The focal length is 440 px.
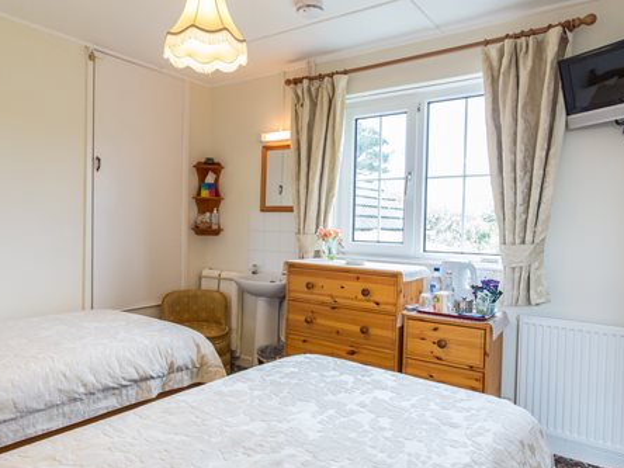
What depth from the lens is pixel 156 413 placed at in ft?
4.42

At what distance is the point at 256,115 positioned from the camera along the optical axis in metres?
3.89

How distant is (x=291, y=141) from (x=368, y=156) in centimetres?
64

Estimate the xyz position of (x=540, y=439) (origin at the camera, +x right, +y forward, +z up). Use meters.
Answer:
(0.76, 1.50, -0.69)

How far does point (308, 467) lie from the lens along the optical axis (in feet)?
3.59

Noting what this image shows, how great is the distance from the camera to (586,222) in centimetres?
257

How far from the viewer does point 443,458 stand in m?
1.15

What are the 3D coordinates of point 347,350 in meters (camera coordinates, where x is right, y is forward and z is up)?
(0.22, 2.78, -0.74)

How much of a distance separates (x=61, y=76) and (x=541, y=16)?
319cm

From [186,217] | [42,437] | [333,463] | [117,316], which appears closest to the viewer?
[333,463]

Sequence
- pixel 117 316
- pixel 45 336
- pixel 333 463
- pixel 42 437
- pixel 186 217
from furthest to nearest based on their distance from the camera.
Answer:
pixel 186 217, pixel 117 316, pixel 45 336, pixel 42 437, pixel 333 463

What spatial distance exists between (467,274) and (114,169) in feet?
8.90

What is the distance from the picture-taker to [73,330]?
7.88ft

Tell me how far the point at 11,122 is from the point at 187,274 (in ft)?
6.13

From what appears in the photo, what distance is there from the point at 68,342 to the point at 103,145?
172cm

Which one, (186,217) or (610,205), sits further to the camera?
(186,217)

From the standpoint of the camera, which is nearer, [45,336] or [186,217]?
[45,336]

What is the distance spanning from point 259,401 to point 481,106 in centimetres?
242

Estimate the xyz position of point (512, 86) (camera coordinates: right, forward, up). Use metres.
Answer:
(1.17, 2.63, 0.86)

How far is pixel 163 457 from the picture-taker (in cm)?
110

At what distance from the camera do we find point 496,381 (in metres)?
2.60

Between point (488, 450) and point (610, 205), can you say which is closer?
point (488, 450)

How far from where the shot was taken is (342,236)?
11.3 feet
